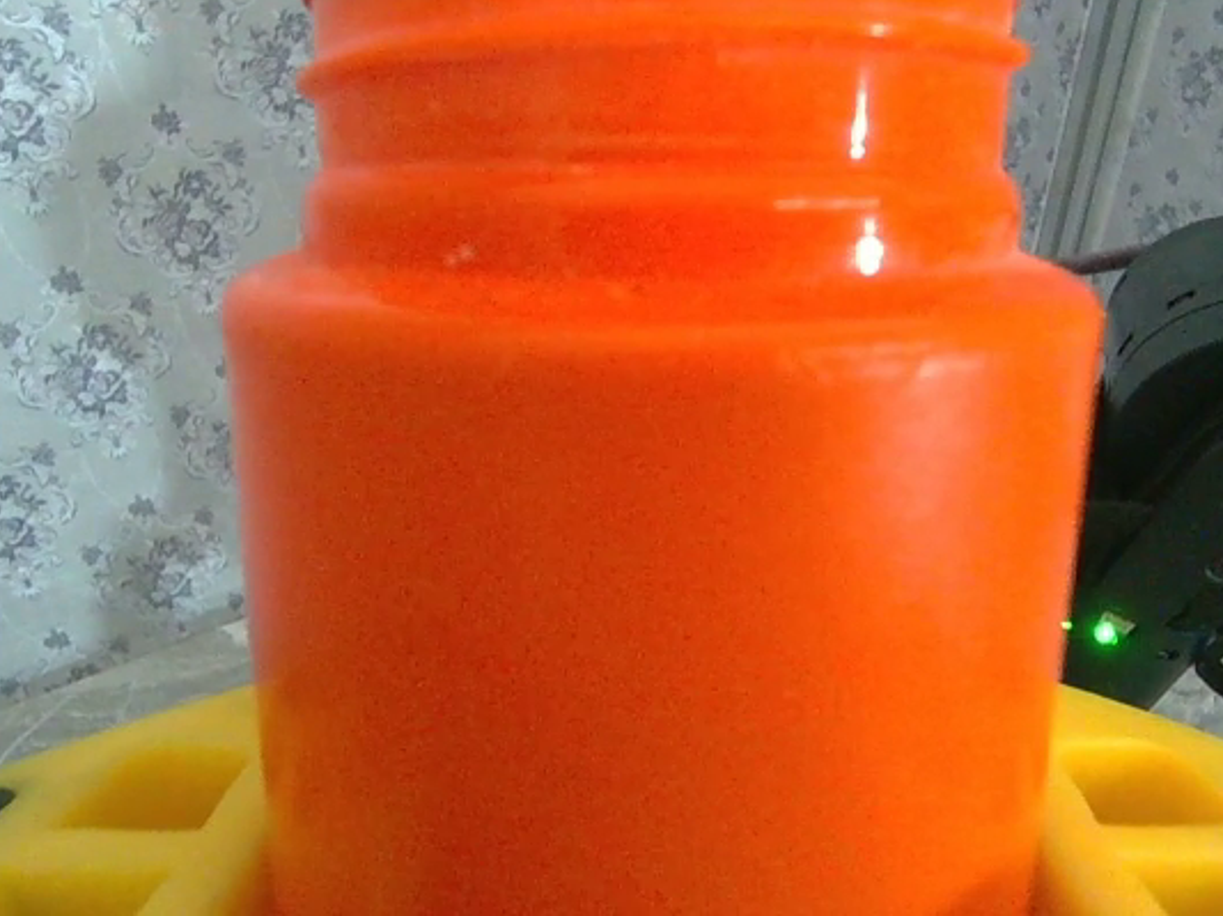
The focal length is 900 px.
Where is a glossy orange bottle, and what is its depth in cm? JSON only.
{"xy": [664, 382], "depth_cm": 4.4}
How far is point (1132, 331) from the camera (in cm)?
19.9
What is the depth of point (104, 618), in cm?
48.5
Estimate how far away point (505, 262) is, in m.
0.05
